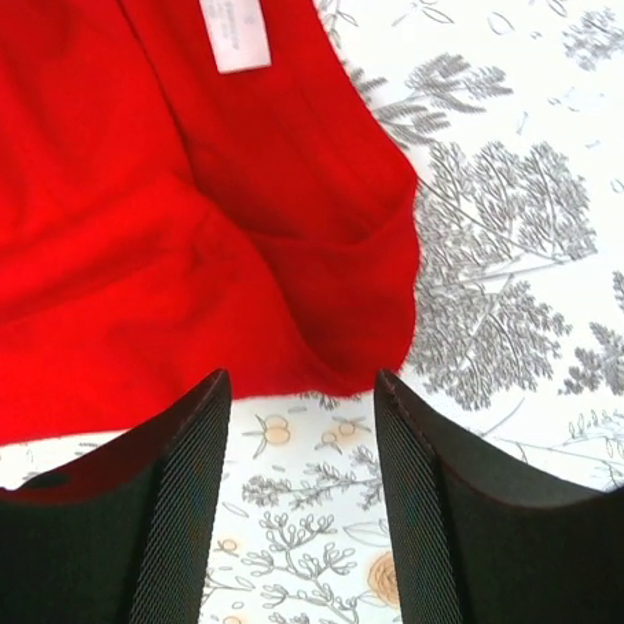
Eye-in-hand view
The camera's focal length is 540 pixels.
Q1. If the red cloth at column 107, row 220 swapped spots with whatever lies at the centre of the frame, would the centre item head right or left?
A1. left

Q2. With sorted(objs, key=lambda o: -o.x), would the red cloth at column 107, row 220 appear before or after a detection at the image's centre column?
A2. after

